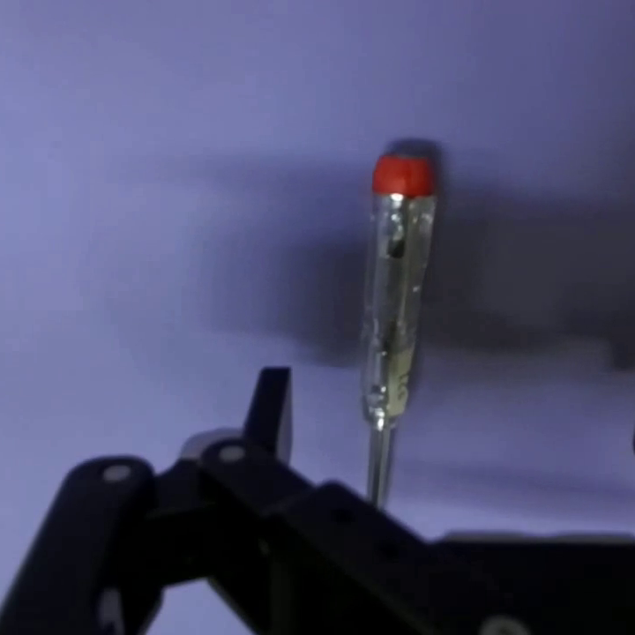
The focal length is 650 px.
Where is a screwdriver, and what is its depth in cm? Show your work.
Location: (400, 290)
Edges: (362, 329), (417, 333)
Span in the image = √((417 - 362)² + (333 - 329)²) = 55 px
True span ≈ 1.5 cm
Depth = focal length × true span / span in the image = 650 × 1.5 / 55 = 17.7 cm
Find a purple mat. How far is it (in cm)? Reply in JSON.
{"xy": [44, 221], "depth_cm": 17.5}
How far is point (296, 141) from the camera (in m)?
0.168
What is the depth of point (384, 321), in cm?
17.2
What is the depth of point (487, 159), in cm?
16.9
